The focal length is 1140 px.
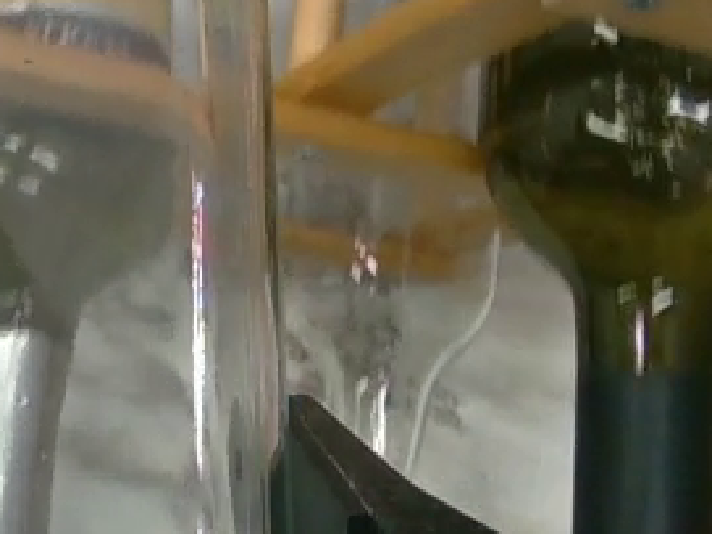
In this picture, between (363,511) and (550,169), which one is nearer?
(363,511)

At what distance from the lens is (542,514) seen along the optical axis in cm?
40.4

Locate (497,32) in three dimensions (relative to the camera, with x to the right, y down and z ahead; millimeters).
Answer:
(26, -45, 232)

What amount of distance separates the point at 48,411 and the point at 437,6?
145mm

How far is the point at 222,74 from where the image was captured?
126 millimetres

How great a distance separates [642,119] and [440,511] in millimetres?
159

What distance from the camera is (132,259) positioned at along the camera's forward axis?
115mm

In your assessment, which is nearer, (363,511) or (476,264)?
(363,511)

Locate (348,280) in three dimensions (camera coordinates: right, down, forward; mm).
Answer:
(-5, 5, 433)

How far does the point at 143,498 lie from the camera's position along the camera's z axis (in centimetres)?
11.0

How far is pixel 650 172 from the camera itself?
0.814ft

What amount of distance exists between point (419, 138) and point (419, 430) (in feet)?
0.531

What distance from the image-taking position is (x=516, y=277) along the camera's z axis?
16.72 inches

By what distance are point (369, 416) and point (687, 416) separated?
19.0 centimetres

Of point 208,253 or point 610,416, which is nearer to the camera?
point 208,253

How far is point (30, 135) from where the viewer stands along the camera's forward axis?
113 mm

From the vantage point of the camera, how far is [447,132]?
0.951 ft

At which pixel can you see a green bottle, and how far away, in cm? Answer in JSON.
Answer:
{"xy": [655, 240], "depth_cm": 24.9}
